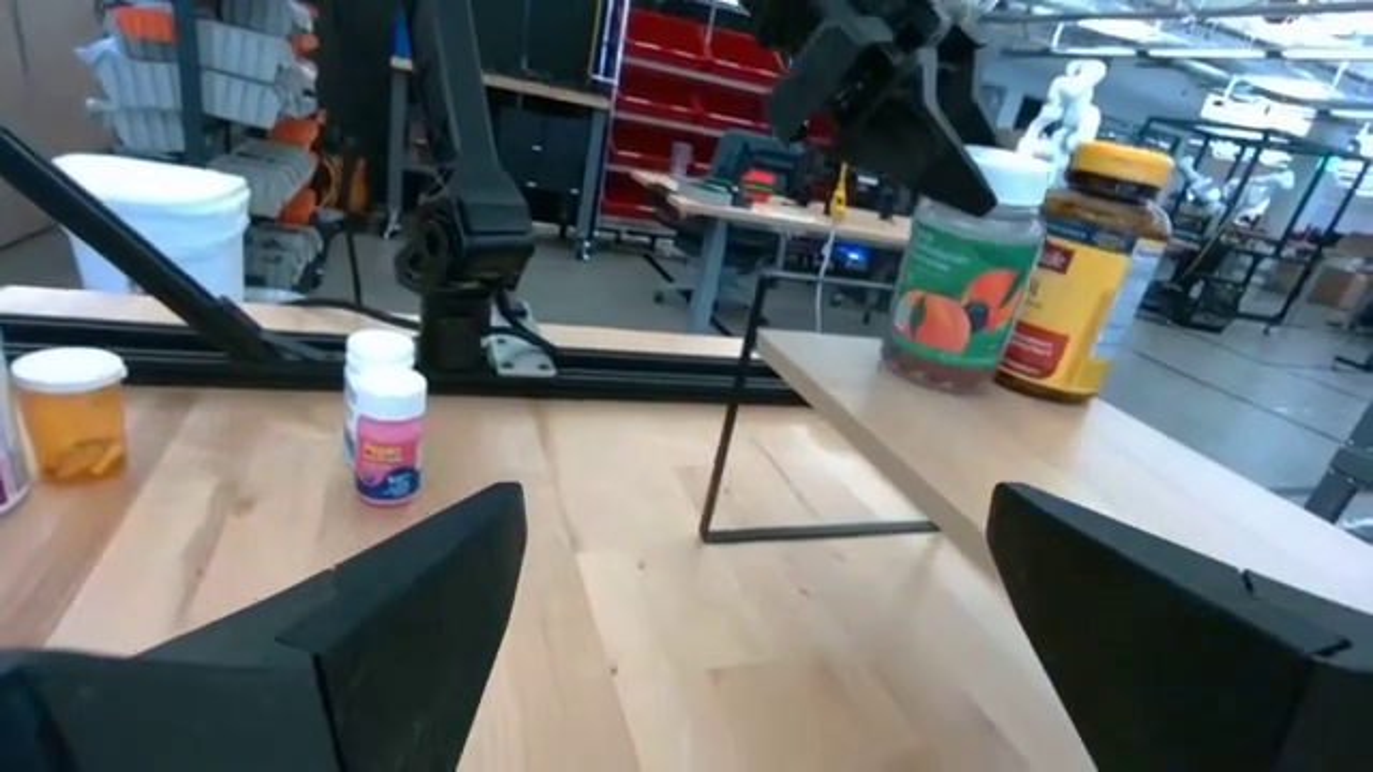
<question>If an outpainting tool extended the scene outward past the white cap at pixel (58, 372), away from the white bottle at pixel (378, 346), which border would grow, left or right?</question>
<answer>left</answer>
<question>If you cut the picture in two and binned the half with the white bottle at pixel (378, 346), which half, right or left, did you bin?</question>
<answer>left</answer>
